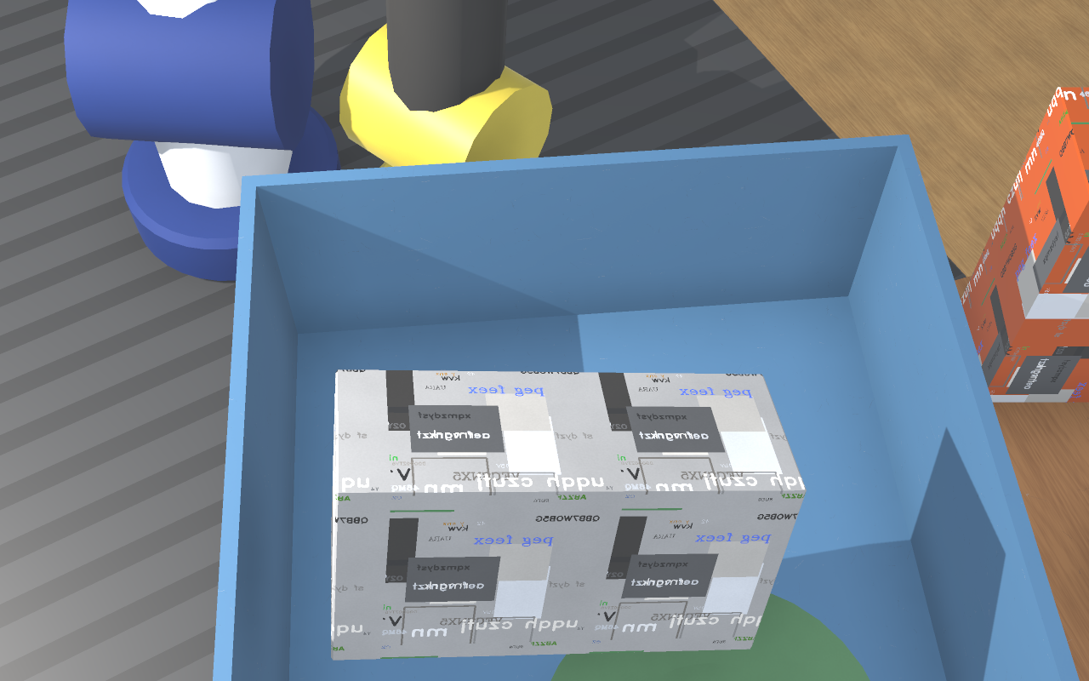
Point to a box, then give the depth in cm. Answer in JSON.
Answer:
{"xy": [555, 512], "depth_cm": 46.2}

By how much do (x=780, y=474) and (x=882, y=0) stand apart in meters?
1.735

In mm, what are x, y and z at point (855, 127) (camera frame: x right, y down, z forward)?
(450, -308, 1905)

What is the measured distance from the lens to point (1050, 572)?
608 mm

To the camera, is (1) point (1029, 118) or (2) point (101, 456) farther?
(1) point (1029, 118)

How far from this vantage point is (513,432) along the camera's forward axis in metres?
0.475

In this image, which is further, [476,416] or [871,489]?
[871,489]

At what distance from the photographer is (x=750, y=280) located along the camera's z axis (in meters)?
0.671

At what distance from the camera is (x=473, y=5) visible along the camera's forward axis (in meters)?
0.559

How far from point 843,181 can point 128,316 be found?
36.9cm

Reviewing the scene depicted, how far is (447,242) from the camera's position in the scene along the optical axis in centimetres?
62.5

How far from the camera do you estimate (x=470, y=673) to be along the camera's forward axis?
57.9cm

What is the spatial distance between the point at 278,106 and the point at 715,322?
0.244 metres

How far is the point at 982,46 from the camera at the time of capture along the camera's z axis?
199.5 centimetres

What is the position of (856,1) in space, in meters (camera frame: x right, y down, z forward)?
(0.485, -0.527, 2.050)

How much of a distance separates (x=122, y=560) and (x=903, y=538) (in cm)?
36.4

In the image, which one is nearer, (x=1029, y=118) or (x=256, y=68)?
(x=256, y=68)

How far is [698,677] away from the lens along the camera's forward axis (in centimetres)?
54.8
